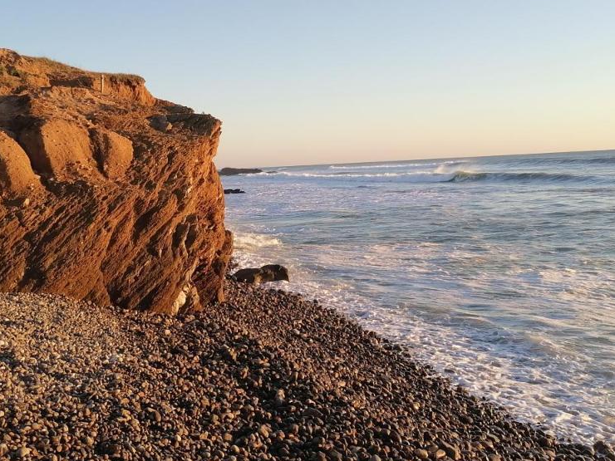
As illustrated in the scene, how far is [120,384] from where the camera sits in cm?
709

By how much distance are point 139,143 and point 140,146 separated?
132 millimetres

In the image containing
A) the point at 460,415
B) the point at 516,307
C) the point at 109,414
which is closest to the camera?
the point at 109,414

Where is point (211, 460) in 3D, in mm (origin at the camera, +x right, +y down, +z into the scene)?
(-997, 2355, 5948)

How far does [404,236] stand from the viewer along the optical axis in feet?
84.0

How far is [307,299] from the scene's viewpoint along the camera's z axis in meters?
15.1

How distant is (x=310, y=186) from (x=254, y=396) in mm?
58308

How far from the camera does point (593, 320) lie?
1312 centimetres

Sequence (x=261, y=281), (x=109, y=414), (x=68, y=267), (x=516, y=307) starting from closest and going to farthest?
(x=109, y=414) < (x=68, y=267) < (x=516, y=307) < (x=261, y=281)

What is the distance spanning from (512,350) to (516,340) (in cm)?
54

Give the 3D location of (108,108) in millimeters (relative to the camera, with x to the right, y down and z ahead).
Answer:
(-4772, -2927, 13092)

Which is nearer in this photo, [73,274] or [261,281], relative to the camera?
[73,274]

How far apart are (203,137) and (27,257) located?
4.71 metres

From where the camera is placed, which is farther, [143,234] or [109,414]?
[143,234]

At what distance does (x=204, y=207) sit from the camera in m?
13.2

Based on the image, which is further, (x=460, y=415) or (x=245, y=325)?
(x=245, y=325)

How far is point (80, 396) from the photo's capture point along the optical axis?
257 inches

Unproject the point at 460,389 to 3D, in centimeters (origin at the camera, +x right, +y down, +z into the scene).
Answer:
(250, 258, 957)

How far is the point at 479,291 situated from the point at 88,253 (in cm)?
1032

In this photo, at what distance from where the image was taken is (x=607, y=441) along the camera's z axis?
8.15 m

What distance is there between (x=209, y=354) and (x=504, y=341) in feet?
20.3

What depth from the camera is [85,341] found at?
817 cm

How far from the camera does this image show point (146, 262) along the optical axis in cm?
1138
